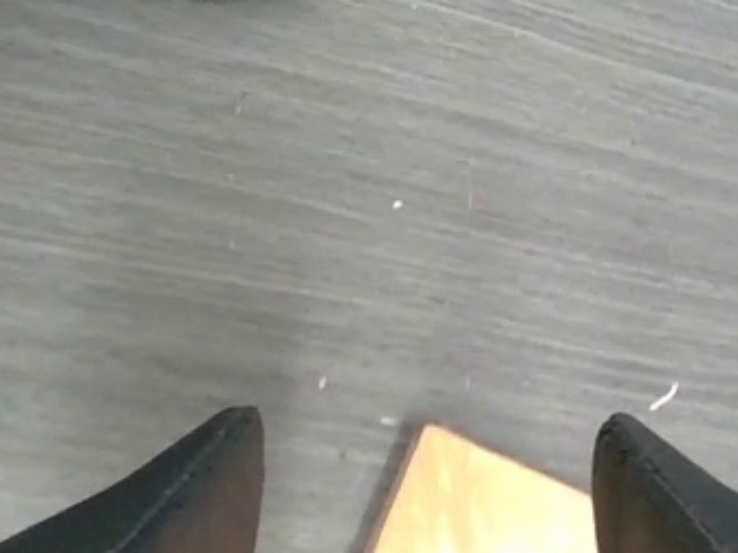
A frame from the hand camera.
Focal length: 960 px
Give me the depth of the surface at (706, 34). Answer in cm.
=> 32.1 cm.
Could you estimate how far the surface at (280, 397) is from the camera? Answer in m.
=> 0.267 m.
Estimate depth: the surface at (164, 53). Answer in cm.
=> 28.1 cm.
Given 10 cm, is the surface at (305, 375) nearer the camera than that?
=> Nope.
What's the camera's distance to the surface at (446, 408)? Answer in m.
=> 0.275 m.
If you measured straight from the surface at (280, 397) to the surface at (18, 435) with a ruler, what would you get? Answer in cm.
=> 6.8 cm.
